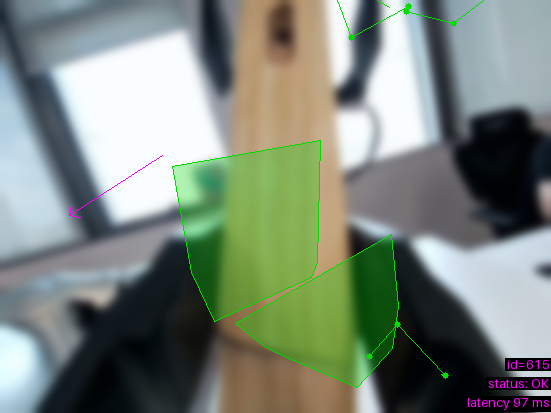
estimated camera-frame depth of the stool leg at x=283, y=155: 8.9 cm
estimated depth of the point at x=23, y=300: 20.9 cm
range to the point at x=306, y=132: 8.9 cm
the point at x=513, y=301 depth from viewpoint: 51.6 cm
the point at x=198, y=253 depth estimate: 6.6 cm
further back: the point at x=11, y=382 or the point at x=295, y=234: the point at x=11, y=382
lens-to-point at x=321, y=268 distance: 7.7 cm
